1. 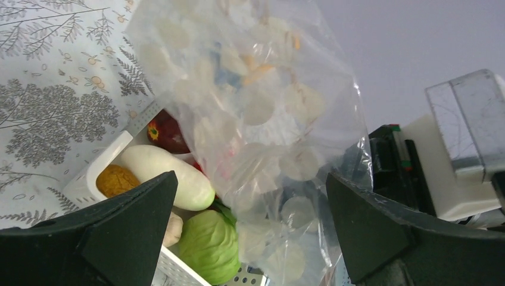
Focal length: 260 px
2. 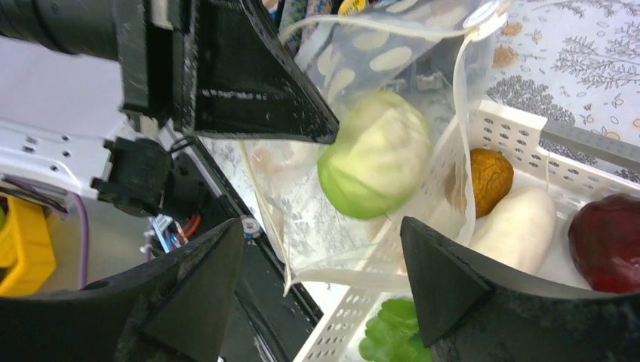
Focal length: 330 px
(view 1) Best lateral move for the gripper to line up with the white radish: left.
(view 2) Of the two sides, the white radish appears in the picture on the right.
